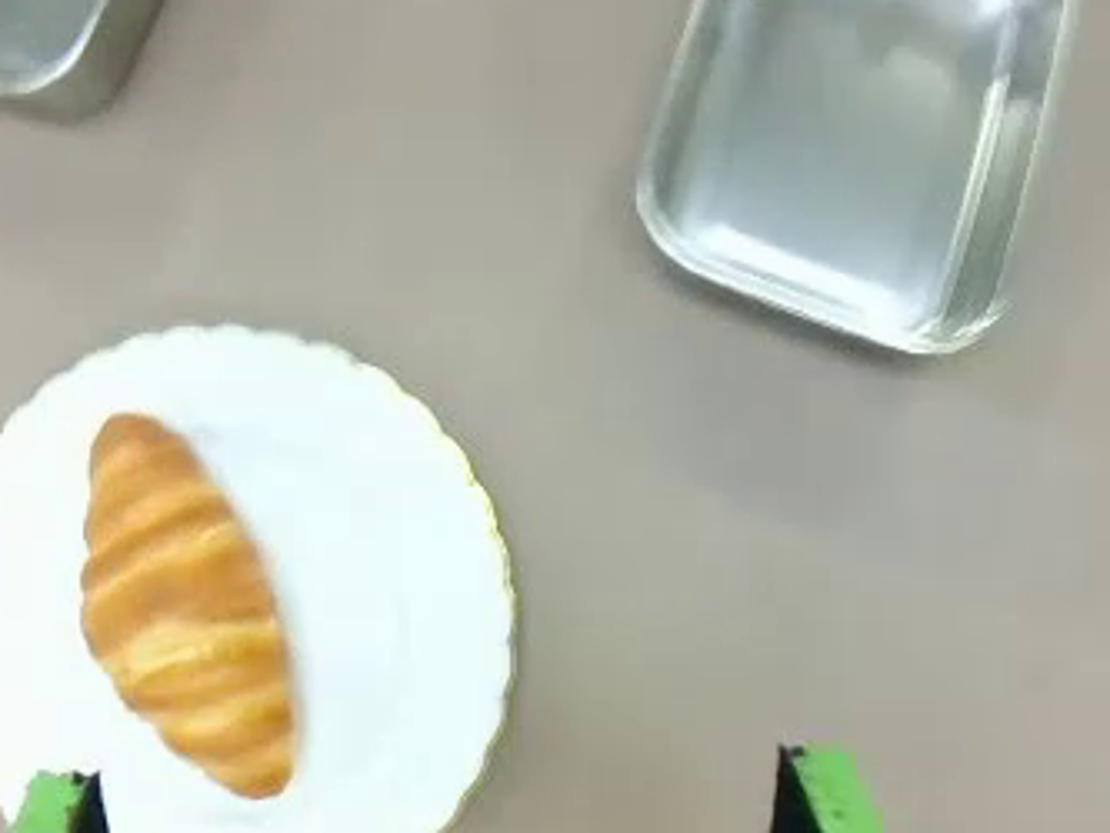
Measured in real life, the narrower of the bread and the round white plate at (x=365, y=508) is the bread.
If the robot picked up the round white plate at (x=365, y=508), it would carry it to the bread by moving it to the left in the frame.
